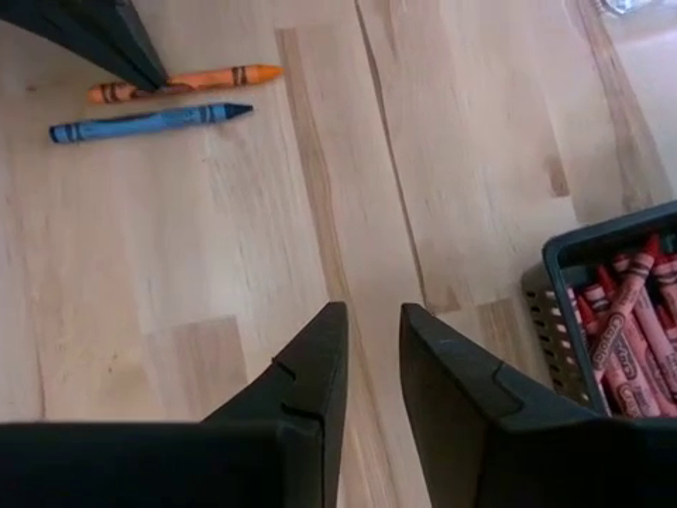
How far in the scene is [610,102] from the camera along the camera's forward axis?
0.241 meters

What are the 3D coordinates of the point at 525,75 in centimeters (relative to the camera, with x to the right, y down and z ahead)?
(9.8, -9.3, 23.8)

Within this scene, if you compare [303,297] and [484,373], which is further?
[303,297]

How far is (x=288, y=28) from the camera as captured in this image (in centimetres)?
22.9

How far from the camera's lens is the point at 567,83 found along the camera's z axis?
0.239 metres

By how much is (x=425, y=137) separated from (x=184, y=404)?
0.169 meters

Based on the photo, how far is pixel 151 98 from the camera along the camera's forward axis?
218mm

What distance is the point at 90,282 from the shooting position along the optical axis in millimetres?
207

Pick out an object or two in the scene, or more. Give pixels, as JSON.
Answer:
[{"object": "black basket", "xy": [567, 288]}]

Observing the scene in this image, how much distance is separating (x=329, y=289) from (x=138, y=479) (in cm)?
18.2

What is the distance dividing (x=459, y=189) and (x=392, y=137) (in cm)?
4.2

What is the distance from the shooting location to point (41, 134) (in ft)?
0.695

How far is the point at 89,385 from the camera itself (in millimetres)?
201

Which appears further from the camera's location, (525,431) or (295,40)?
(295,40)

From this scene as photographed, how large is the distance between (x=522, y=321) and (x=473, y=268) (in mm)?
35

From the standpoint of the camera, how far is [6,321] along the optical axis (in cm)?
20.1

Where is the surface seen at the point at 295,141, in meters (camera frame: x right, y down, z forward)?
(-0.021, -0.054, 0.222)

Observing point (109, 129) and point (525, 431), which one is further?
point (109, 129)
